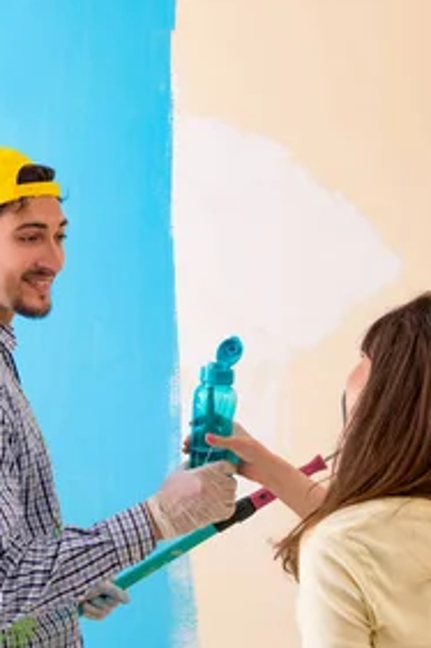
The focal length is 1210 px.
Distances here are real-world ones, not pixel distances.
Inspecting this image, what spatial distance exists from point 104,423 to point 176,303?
0.26 metres

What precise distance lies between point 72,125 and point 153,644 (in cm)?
98

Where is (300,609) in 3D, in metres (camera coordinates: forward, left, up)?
(1.12, -0.08, -0.26)

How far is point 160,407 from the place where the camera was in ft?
7.33

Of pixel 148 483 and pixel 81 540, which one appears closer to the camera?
pixel 81 540

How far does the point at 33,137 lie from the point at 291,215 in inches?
19.8

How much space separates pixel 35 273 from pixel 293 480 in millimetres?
447

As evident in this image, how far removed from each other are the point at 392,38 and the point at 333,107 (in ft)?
0.52

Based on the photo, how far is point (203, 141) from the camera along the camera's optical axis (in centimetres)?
221

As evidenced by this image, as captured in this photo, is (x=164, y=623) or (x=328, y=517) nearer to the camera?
(x=328, y=517)

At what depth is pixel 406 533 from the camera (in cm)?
111

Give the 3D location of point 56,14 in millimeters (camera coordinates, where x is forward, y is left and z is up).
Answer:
(2238, 297, 576)

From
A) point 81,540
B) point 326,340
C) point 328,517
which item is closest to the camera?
point 328,517

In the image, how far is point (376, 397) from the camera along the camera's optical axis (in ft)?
3.92

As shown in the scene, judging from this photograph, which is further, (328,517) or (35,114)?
(35,114)

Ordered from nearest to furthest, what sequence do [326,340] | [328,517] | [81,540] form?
[328,517] → [81,540] → [326,340]

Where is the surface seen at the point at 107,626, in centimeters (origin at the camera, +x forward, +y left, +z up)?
(224, 20, -56)

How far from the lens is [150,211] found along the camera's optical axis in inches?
87.6

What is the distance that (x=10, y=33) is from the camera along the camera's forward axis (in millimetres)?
2247

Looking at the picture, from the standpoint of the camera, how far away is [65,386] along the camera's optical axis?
7.38 feet

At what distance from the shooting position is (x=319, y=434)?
2.21 metres

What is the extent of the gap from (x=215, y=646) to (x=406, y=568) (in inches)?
47.2

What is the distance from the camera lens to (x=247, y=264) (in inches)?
87.0
